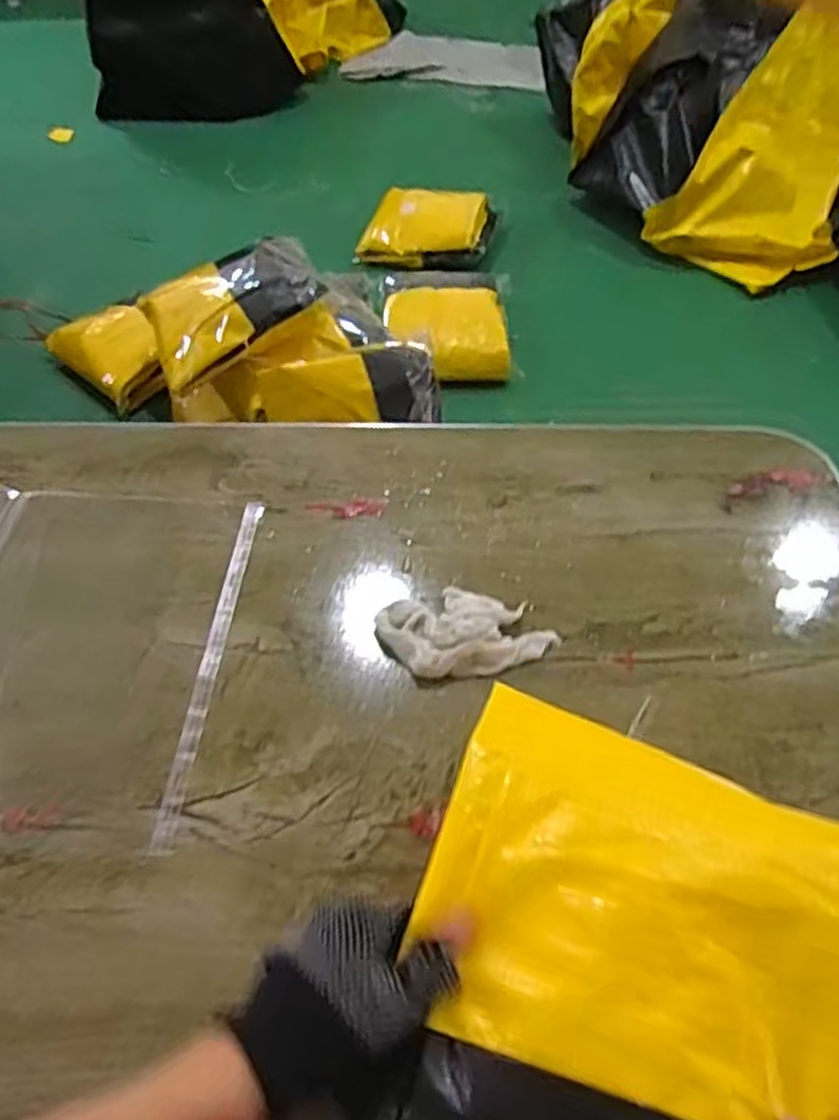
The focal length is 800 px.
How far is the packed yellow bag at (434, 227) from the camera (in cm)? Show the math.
Edge pixels: (365, 227), (491, 235)
True size ≈ 27.5 cm
Apparent size = √((491 - 365)² + (235 - 227)²) = 126 px
Depth = focal length · true size / apparent size = 800 · 27.5 / 126 = 174.6 cm
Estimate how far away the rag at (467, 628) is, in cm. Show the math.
Edge pixels: (381, 647), (556, 632)
True size ≈ 12.7 cm
Apparent size = √((556 - 381)² + (647 - 632)²) = 176 px
Depth = focal length · true size / apparent size = 800 · 12.7 / 176 = 57.7 cm
